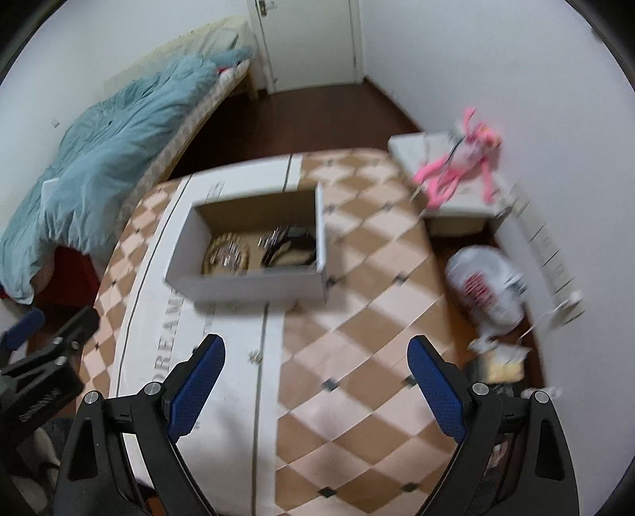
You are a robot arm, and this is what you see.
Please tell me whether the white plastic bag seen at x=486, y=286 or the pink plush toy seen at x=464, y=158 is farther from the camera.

The pink plush toy

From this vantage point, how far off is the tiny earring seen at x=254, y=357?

Approximately 254 mm

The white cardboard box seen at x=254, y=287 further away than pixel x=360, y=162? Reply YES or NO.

NO

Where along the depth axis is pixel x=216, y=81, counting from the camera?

Approximately 983 mm

